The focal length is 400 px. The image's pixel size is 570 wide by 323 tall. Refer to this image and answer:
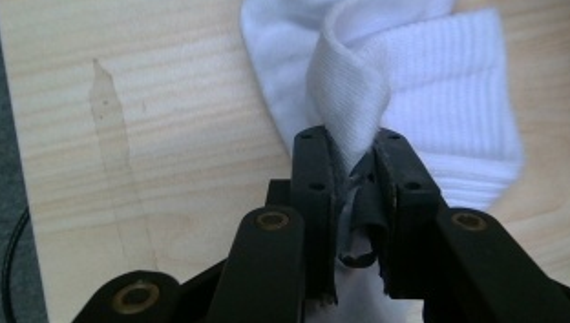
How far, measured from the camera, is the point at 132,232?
5.32 inches

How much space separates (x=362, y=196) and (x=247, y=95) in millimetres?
63

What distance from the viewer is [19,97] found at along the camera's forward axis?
13.9cm

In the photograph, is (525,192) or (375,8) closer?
(375,8)

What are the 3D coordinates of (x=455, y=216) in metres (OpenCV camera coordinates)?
(0.033, 0.010, 0.074)

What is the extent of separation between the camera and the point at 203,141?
0.136 meters

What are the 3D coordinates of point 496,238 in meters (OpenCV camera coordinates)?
(0.037, 0.013, 0.067)

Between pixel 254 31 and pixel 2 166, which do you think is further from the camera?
pixel 2 166

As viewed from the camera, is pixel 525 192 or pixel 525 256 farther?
pixel 525 192

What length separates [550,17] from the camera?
0.135 metres

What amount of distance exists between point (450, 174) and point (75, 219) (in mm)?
120

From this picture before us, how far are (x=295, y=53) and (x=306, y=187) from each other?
5.1 cm

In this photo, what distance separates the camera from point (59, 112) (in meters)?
0.138

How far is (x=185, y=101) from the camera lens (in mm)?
137

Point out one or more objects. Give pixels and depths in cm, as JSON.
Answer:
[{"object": "white sock", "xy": [437, 77], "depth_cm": 11.5}]

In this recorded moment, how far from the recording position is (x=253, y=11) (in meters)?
0.115

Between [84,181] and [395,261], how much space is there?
10.6 centimetres

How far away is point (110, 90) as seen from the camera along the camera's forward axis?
138 millimetres
